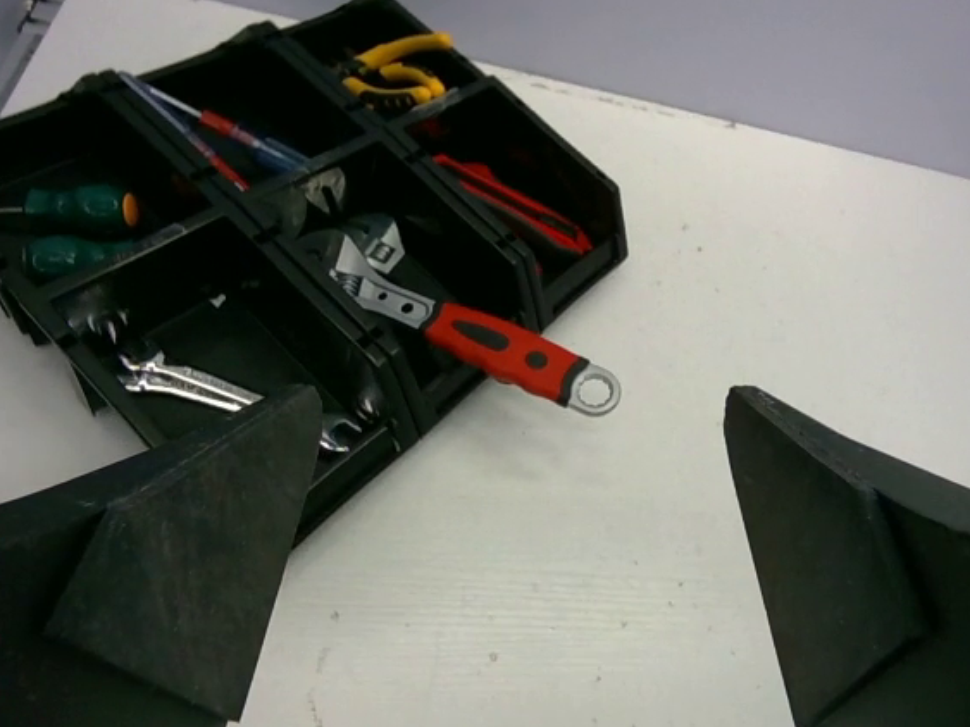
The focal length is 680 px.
The horizontal offset in the image from the tool tip to the black divided tray at 219,283 is 0.204 m left.
The approach depth from the fingertips to the black divided tray at 219,283 is about 0.211 m.
The lateral offset of the red-handled adjustable wrench at 510,352 from the gripper fingertips is 0.016 m left.
